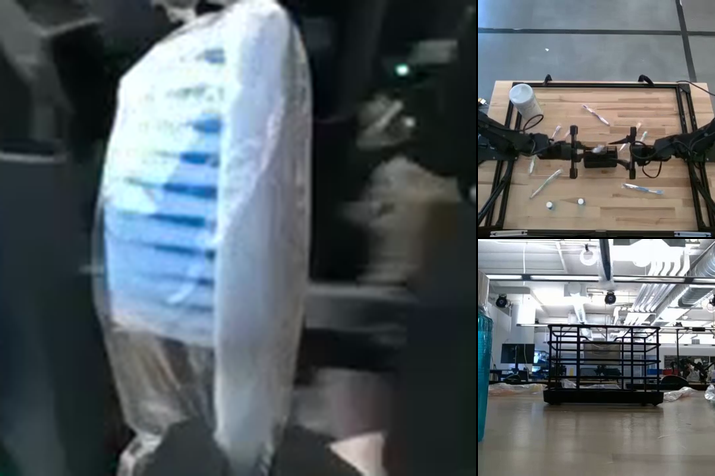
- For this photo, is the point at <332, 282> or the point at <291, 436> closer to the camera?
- The point at <291, 436>.
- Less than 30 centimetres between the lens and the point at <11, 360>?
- Yes.
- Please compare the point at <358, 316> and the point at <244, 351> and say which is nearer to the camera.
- The point at <244, 351>.
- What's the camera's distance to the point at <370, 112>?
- 23.8 centimetres.
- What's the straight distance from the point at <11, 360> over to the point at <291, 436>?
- 11.6 centimetres.
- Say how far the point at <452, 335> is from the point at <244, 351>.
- 11.1 centimetres.
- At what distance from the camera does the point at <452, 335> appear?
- 20.1 centimetres.
